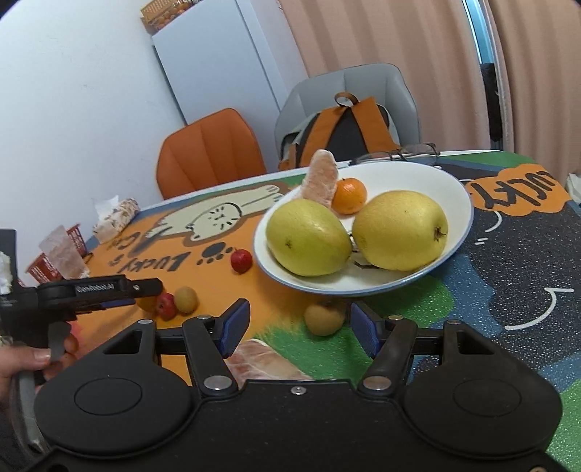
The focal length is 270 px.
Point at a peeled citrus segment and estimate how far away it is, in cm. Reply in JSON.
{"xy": [321, 180], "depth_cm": 26.5}
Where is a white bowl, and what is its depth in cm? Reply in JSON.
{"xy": [450, 203], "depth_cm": 21.5}
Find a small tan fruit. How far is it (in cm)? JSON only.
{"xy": [324, 318], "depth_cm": 18.2}
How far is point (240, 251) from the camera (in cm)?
28.5
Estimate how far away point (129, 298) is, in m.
0.21
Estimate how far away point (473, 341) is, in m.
0.07
